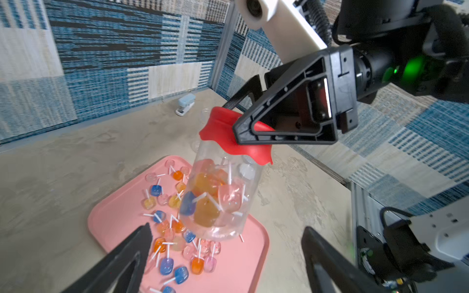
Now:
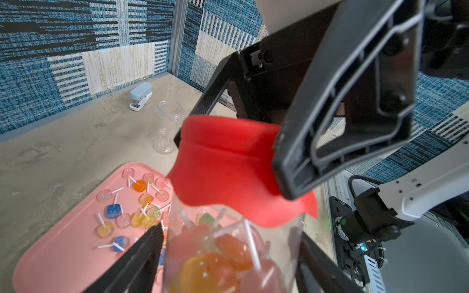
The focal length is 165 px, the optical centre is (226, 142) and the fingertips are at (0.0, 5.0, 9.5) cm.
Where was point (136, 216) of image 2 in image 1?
[173, 198]
